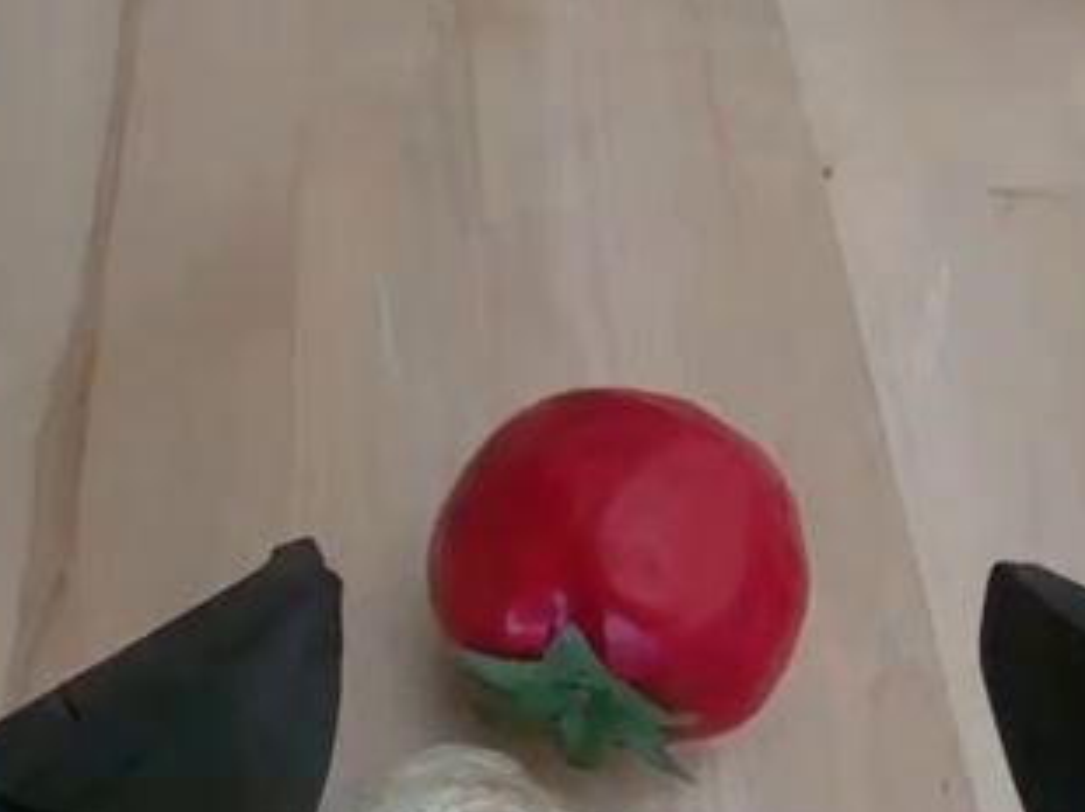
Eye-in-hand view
Operator: Can the hand, opened 0.1m, get around the glossy red tomato near (617,554)?
Robot: Yes.
